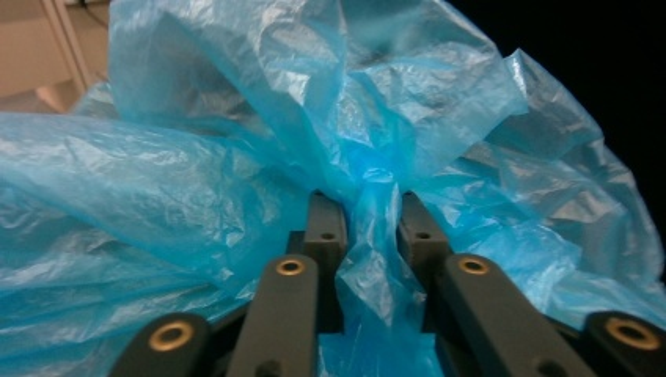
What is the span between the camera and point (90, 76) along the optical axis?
4.466ft

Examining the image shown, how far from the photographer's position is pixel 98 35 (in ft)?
4.309

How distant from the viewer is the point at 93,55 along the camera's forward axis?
1.339 m

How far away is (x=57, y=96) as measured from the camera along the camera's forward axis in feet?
5.109

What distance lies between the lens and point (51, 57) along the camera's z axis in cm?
124.4

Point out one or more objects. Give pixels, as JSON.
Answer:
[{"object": "bag", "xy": [236, 157]}]

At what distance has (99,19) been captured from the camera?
1288mm
